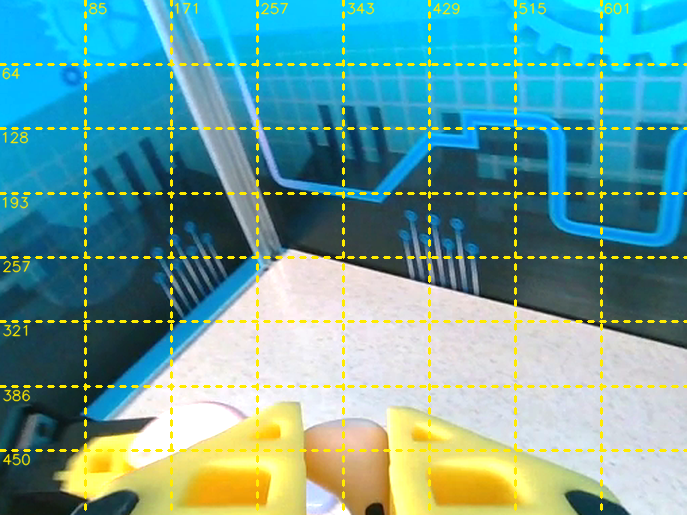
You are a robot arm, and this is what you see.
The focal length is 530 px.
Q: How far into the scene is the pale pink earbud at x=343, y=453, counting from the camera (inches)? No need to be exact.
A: 3
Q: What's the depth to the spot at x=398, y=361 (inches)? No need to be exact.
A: 29
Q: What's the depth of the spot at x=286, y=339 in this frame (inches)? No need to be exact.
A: 32
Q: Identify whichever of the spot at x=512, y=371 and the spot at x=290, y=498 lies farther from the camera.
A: spot at x=512, y=371
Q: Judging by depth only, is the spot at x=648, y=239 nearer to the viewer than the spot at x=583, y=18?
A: No.
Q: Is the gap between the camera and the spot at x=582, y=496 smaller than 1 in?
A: No.
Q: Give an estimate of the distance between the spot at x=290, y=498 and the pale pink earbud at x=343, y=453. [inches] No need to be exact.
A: 1
